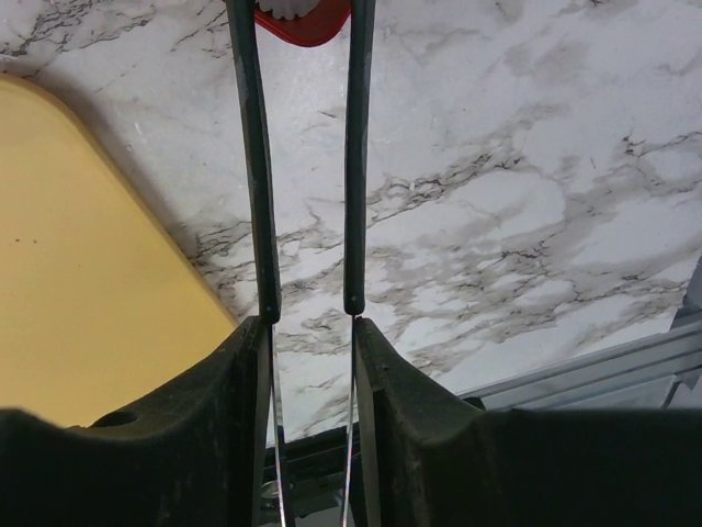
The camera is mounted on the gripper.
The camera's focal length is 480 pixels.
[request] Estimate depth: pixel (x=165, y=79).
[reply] 19.4 cm.
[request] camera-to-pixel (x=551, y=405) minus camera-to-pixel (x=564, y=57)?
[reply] 21.1 cm.
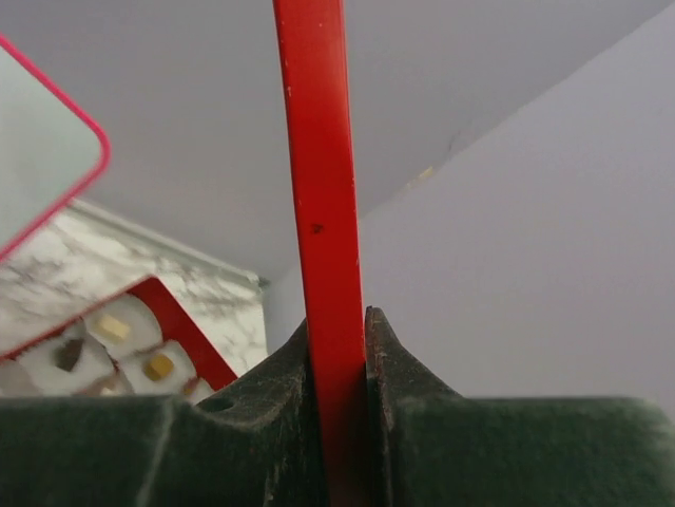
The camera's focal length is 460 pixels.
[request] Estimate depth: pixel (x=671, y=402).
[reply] 40.2 cm.
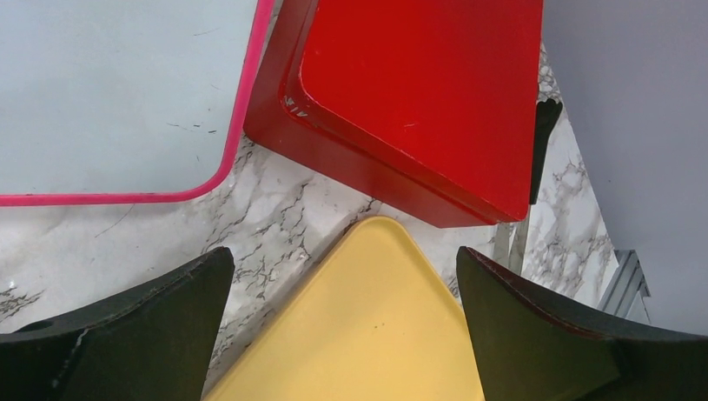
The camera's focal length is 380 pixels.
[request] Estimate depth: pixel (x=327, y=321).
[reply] 25.3 cm.
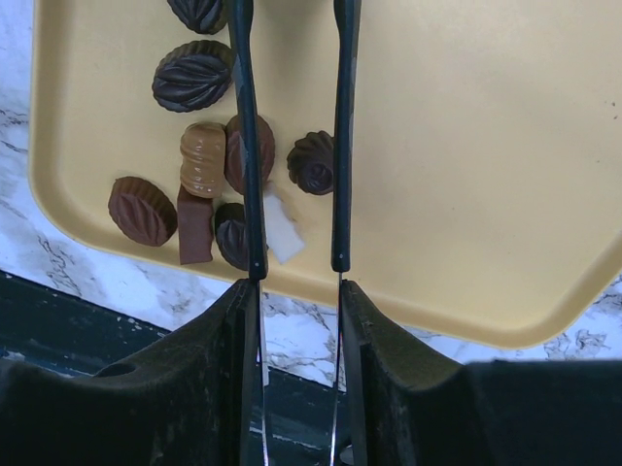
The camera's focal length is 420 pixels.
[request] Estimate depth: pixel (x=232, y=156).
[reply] 18.3 cm.
